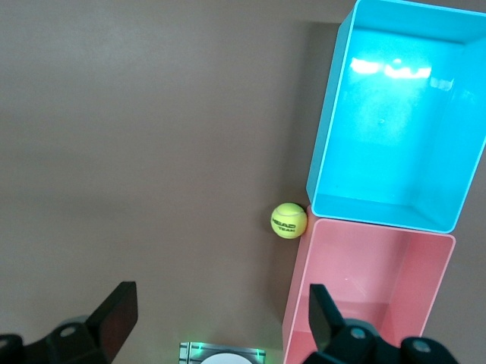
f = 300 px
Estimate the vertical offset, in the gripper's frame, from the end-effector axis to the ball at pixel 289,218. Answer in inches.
You'd move 1.8 inches down.
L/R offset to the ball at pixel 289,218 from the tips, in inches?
Estimate: 3.8 inches to the right.
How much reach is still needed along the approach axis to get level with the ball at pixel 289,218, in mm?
Roughly 366 millimetres ahead of the tips.
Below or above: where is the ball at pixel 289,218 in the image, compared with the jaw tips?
In the image, the ball at pixel 289,218 is above the jaw tips.
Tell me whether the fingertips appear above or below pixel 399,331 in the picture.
The fingertips appear above pixel 399,331 in the picture.
